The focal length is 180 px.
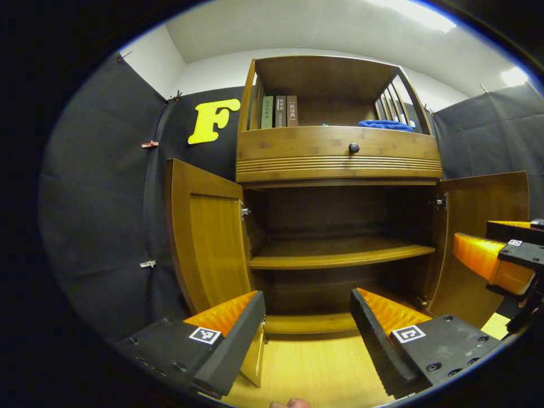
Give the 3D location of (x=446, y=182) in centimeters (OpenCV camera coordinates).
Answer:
(45.1, -6.9, 30.7)

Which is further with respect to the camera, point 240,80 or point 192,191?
point 240,80

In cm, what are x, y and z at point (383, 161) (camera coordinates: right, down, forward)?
(27.4, -12.5, 37.8)

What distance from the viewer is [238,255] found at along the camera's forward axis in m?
0.38

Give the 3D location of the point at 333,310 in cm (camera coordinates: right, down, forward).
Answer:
(21.8, 47.4, 56.5)

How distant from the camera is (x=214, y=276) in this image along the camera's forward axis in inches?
9.43

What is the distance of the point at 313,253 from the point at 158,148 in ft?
3.43

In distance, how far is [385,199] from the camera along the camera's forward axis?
725 mm

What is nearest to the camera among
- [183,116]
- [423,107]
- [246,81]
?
[423,107]

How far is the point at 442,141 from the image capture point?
2.614 ft

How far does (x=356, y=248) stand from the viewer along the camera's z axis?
52.2 cm

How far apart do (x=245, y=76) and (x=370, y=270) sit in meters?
1.58

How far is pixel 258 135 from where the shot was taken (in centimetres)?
44.6

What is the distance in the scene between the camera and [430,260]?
1.232 ft

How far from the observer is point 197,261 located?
0.655ft

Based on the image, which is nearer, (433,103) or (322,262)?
(322,262)

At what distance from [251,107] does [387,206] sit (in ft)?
2.49

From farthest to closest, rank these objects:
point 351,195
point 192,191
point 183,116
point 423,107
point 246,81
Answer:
point 183,116, point 351,195, point 246,81, point 423,107, point 192,191

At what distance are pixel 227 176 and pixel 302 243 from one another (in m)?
0.53

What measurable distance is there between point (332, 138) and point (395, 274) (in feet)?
2.37

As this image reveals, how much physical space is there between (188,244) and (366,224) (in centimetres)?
76.4

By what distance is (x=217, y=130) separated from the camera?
35.96 inches

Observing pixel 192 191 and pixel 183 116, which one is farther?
pixel 183 116
